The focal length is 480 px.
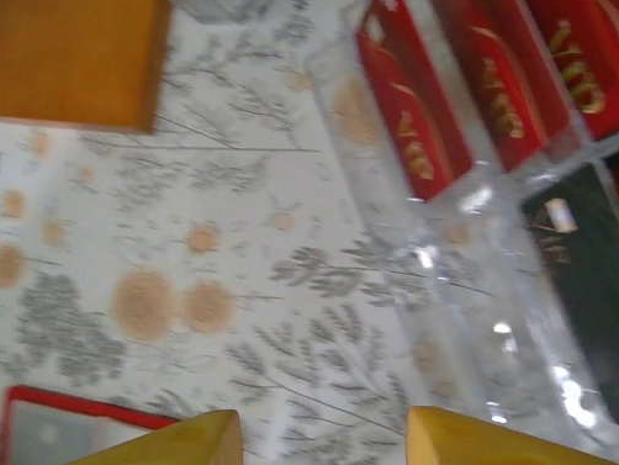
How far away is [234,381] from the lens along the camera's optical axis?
26.0 centimetres

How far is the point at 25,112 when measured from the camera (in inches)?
11.52

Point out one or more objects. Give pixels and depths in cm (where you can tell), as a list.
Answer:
- credit cards (413, 125): 19.3 cm
- clear plastic tray (475, 286)

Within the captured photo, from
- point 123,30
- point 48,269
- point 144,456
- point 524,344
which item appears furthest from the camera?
point 48,269

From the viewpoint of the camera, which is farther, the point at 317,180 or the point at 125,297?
the point at 125,297

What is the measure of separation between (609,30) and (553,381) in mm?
153

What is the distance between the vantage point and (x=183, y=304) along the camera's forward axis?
27.2 cm

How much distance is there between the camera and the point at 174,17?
288mm

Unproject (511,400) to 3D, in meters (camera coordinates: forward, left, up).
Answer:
(0.220, -0.094, -0.079)

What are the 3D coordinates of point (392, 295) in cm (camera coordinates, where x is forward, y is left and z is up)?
(24.0, -4.2, -3.2)

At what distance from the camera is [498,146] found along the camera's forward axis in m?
0.17

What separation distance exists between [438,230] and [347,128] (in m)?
0.07

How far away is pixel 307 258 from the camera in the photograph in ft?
0.83

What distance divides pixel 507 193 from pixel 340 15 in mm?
142

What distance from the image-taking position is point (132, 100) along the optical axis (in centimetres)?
27.2

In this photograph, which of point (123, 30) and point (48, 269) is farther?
point (48, 269)

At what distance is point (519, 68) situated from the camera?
154mm

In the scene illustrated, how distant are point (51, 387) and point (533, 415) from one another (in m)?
0.27
